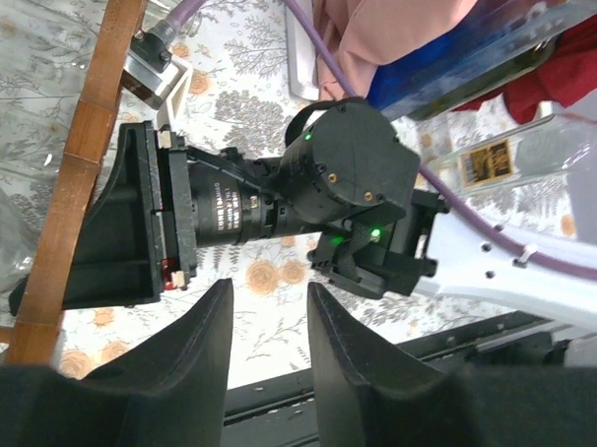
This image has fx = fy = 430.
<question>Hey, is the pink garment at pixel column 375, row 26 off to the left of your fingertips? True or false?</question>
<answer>False</answer>
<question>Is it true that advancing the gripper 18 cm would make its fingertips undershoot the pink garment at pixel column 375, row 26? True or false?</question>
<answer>True</answer>
